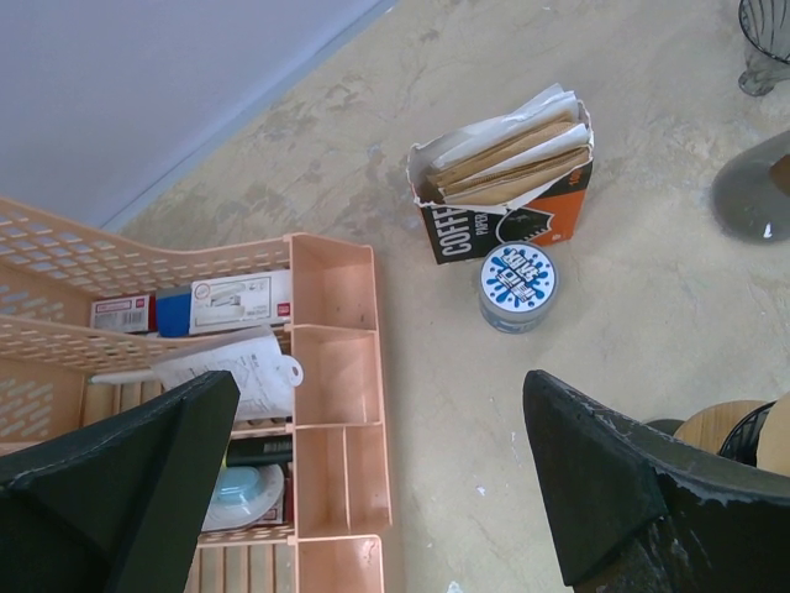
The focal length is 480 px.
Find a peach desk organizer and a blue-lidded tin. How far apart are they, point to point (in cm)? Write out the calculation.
Peach desk organizer: at (62, 264), depth ~ 43.0 cm
Blue-lidded tin: at (520, 281), depth ~ 39.2 cm
Difference across the image ~ 40.4 cm
Depth difference = 43.0 - 39.2 = 3.8 cm
Total distance = sqrt(difference across the image**2 + depth difference**2) = sqrt(40.4**2 + 3.8**2) = 40.6 cm
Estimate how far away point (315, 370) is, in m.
0.426
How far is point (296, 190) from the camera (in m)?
0.533
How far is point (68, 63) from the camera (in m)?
0.438
